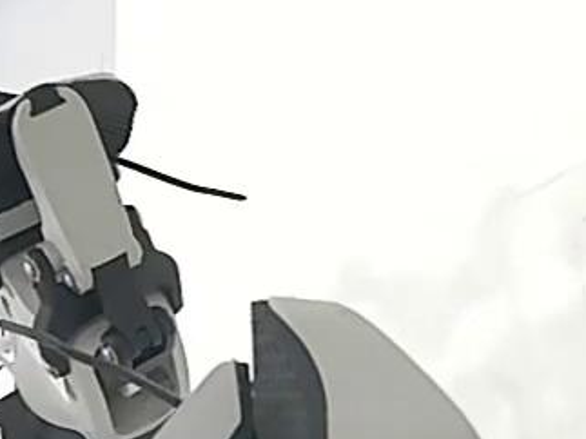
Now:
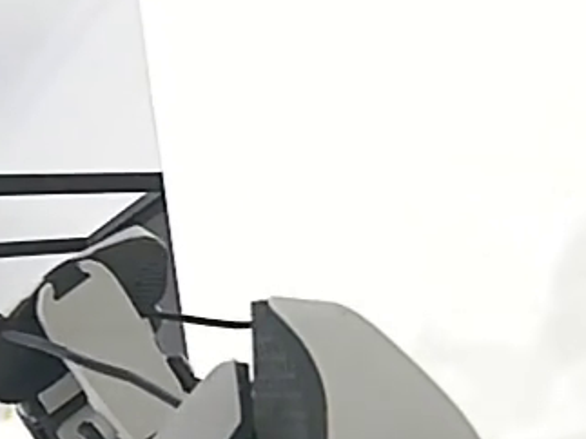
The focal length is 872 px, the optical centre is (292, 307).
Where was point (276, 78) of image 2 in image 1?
[240, 17]
